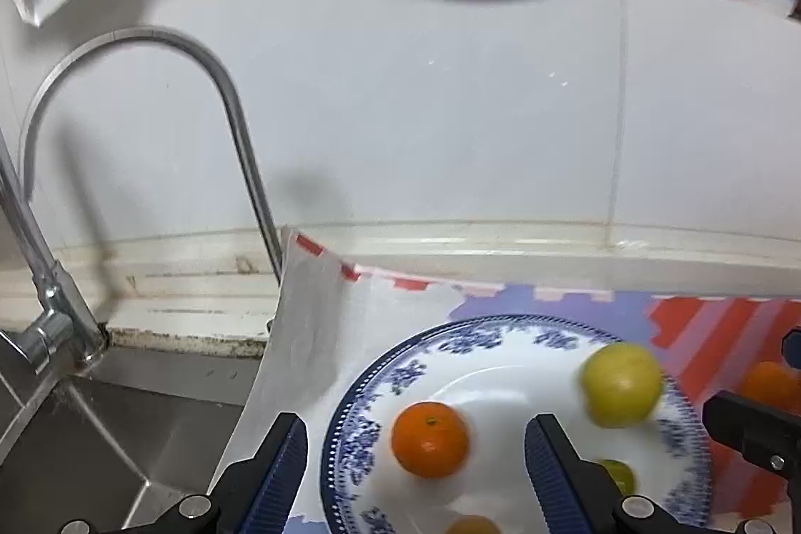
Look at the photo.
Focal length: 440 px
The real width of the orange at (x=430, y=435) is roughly 4cm.
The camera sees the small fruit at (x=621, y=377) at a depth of 22cm.
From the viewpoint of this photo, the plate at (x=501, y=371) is 28cm away.
